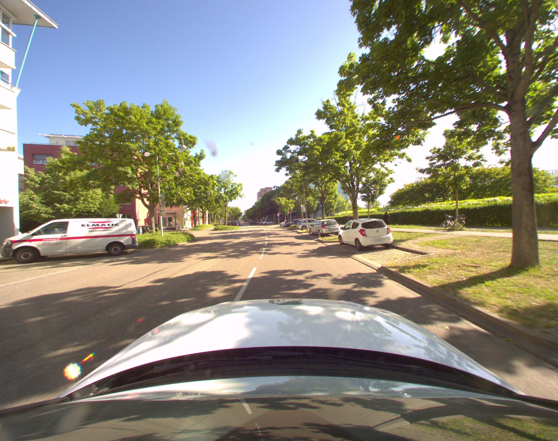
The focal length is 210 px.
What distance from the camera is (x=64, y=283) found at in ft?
19.3

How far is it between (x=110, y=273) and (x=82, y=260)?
4513 millimetres

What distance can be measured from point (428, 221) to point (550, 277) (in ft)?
57.2

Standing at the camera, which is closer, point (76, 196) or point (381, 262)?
point (381, 262)

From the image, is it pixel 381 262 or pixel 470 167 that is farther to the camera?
pixel 470 167

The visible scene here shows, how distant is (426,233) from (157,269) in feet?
45.6

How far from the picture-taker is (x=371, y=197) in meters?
22.4

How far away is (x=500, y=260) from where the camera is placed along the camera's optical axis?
225 inches

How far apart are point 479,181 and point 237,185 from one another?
38.7 metres

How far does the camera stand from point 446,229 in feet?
44.8

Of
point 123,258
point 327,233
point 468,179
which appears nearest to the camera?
point 123,258

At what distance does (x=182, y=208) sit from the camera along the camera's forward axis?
4639cm

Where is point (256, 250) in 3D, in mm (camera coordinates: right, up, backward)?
(-1408, -1600, -10934)

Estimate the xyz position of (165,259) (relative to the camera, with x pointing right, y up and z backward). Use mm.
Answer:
(-5195, -1770, -9237)

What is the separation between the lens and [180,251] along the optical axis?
11652mm

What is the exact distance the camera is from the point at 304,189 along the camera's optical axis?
25.3 m

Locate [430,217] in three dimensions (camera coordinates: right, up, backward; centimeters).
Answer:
(1380, 15, -1957)

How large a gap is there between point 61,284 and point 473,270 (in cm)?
1090

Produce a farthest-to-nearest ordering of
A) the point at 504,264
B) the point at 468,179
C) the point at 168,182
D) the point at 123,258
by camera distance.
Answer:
the point at 168,182 → the point at 468,179 → the point at 123,258 → the point at 504,264

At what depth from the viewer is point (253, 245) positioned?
13.2m

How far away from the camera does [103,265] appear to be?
8.64m

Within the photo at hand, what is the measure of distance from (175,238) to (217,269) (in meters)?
10.7

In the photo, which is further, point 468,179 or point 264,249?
point 468,179
